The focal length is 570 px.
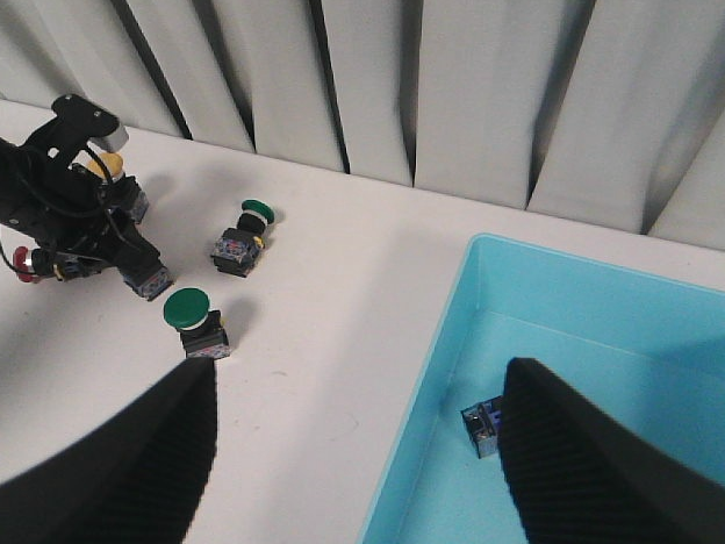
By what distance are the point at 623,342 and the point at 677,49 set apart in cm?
23.7

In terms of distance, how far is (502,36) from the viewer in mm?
441

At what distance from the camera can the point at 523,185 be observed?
58.9cm

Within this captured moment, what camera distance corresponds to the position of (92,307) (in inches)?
22.93

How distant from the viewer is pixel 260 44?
21.03 inches

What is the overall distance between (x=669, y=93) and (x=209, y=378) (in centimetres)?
46.7

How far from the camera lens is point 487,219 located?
615mm

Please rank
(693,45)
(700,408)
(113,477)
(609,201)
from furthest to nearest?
(609,201) > (700,408) > (693,45) > (113,477)

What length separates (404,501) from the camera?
0.430 metres

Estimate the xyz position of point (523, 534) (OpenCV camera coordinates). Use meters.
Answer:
(0.118, 0.192, 0.428)

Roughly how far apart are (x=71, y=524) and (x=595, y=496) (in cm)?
6.4

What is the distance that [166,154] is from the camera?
71.0 cm

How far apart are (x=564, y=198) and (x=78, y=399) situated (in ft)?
1.649

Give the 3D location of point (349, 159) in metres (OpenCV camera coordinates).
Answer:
(-0.015, -0.128, 0.648)

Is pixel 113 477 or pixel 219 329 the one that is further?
pixel 219 329

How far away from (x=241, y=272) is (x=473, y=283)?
0.237 m

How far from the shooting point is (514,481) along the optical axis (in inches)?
4.28

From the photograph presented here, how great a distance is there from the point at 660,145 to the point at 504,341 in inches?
8.56

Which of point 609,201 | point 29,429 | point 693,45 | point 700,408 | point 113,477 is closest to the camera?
point 113,477

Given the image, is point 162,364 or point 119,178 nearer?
point 162,364

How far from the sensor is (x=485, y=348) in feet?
1.697

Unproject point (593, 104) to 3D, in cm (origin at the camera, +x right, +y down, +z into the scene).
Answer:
(18.6, -13.6, 46.4)

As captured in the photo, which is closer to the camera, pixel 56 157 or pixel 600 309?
pixel 56 157
